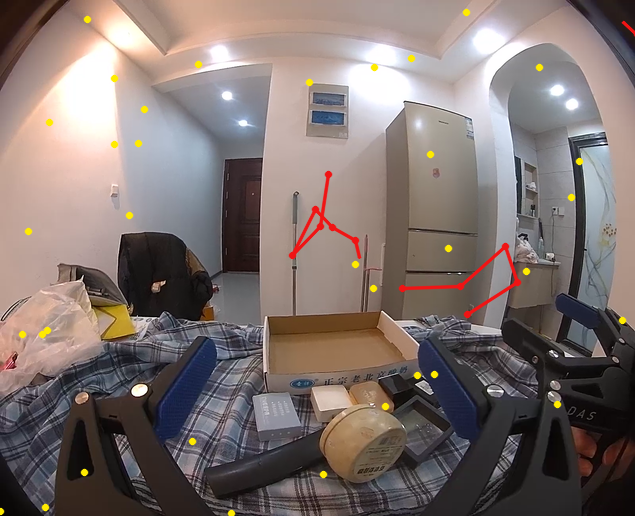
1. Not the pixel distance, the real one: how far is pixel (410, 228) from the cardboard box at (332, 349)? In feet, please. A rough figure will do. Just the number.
4
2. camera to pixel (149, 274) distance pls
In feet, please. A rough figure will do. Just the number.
4
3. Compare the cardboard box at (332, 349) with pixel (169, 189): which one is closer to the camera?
cardboard box at (332, 349)
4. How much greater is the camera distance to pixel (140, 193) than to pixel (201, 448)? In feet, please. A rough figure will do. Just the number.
5
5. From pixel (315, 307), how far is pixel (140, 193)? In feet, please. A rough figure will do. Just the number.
6
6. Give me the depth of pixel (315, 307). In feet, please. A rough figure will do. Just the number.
6
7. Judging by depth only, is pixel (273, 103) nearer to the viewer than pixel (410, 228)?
No
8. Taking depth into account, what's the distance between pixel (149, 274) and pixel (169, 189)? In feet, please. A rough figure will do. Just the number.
5
